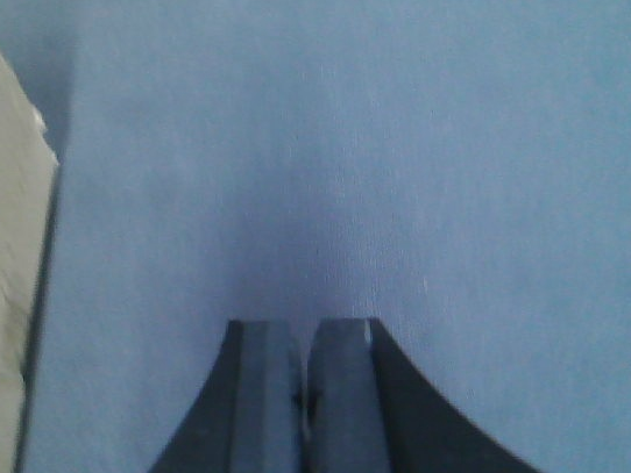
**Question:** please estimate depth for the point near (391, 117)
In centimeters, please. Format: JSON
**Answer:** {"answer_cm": 42.3}

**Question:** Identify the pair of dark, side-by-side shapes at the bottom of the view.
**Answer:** The gripper's fingers

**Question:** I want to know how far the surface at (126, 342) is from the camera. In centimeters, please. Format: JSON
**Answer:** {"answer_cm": 35.7}

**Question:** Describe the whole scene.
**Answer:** A mostly bare, blurry blue surface fills the view, with part of a beige object along the left edge. Two dark gripper fingers reach in from the bottom, close together, with a tiny pale spot near their tips.

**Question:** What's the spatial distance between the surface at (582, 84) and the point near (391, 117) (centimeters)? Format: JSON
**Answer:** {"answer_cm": 15.6}

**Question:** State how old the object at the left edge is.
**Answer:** Its age can't be told from the photo.

